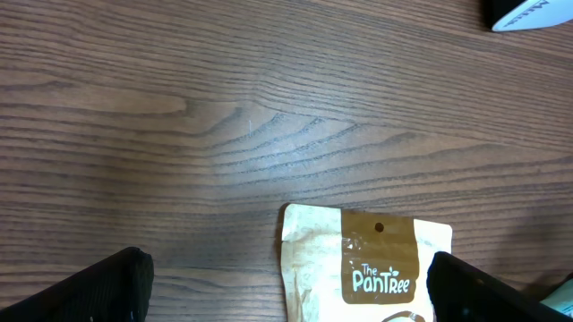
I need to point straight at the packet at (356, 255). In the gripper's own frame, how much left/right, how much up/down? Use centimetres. right: 5.1 centimetres and down: 8.3 centimetres
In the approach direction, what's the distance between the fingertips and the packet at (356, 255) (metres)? about 0.090 metres
